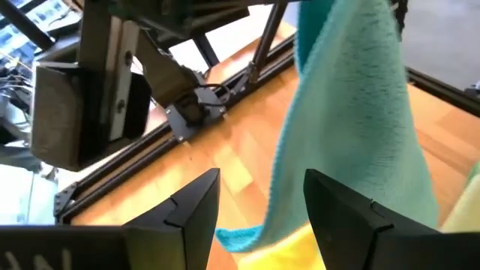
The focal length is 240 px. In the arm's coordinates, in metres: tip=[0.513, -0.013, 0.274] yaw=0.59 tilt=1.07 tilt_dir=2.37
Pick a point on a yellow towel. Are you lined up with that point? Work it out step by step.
Yellow towel: at (294, 255)
Going straight down, the gripper lands: below the picture
Offset right in the picture ~ -0.040 m
Offset up in the picture ~ 0.029 m
Picture right, in the arm's axes = (cos(yaw), sin(yaw)) = (cos(0.59), sin(0.59)) = (0.831, 0.556)
Picture up, in the arm's axes = (-sin(yaw), cos(yaw)) = (-0.556, 0.831)
Move = offset right * picture right + offset up * picture up = -0.040 * (0.831, 0.556) + 0.029 * (-0.556, 0.831) = (-0.049, 0.002) m
New position = tip + move = (0.513, -0.013) + (-0.049, 0.002) = (0.464, -0.011) m
Distance to move = sqrt((-0.049)**2 + 0.002**2) = 0.049 m
Lined up (within 0.02 m)? 0.049 >= 0.02, so no
